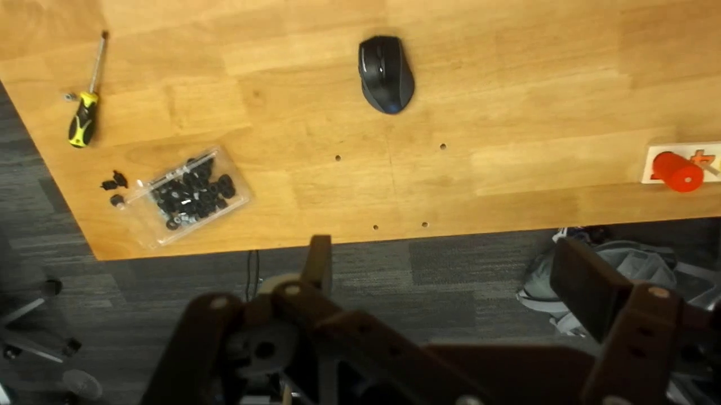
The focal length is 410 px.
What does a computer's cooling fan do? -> It moves air to carry heat away from the computer's parts.
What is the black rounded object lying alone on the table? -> A computer mouse
What is the true 3D distance from the wooden table located at [534, 84] to the yellow-black screwdriver located at [84, 118] in millimetres? -> approximately 674 mm
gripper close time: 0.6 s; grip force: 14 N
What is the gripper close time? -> The gripper close time is 0.6 s.
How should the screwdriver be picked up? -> Grip it firmly by the handle and keep the tip pointed away from people.
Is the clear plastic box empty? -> No, it holds a lot of small dark parts.
i need the depth for the wooden table located at [534, 84]
In millimetres, please. -> approximately 551 mm
